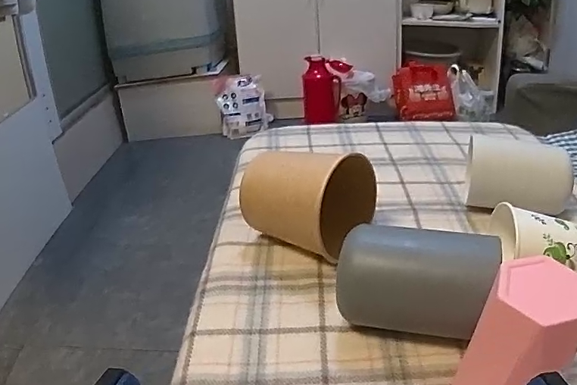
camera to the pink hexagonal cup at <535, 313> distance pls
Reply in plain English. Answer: The depth is 19.8 cm.
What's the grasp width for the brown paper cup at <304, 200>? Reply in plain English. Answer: I'd put it at 7.5 cm.
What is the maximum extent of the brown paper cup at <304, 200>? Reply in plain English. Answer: 11.6 cm, roughly.
